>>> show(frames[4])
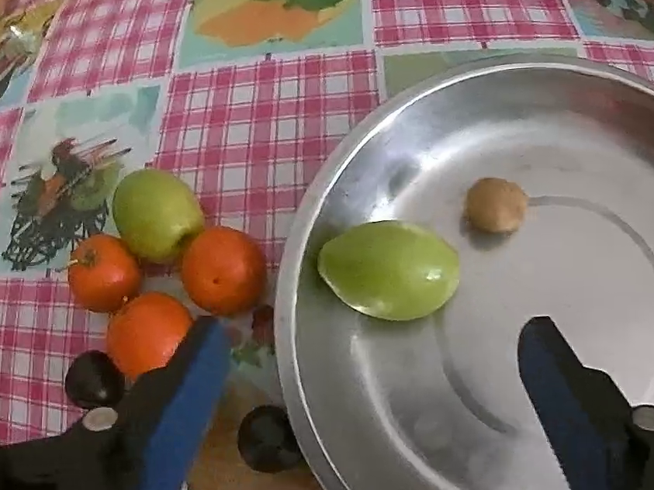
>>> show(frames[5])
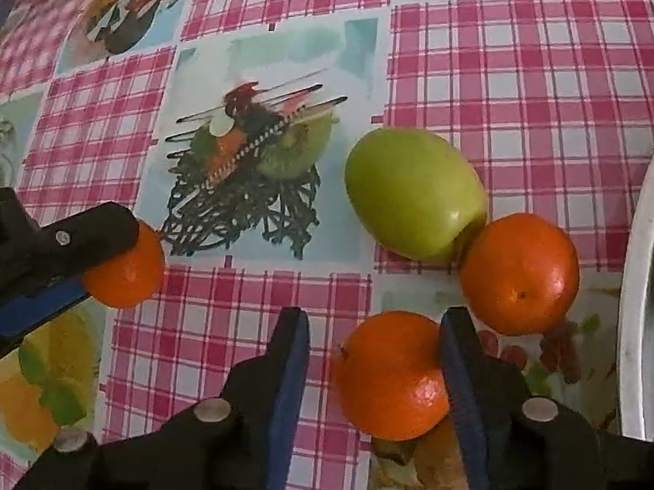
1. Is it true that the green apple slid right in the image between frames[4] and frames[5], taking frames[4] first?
yes
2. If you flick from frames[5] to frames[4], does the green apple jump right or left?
left
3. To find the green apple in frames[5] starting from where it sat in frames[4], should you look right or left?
right
